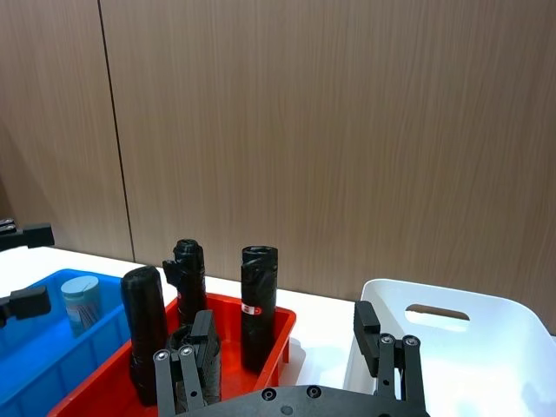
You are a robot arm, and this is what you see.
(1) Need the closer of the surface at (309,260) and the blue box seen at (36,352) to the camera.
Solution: the blue box seen at (36,352)
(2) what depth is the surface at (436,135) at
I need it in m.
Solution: around 0.494 m
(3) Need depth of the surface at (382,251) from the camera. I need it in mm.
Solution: around 572 mm
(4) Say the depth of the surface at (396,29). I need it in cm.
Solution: around 46.9 cm
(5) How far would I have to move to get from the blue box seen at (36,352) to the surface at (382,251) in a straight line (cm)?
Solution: around 54.2 cm
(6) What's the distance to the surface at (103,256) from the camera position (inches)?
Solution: around 29.9 in
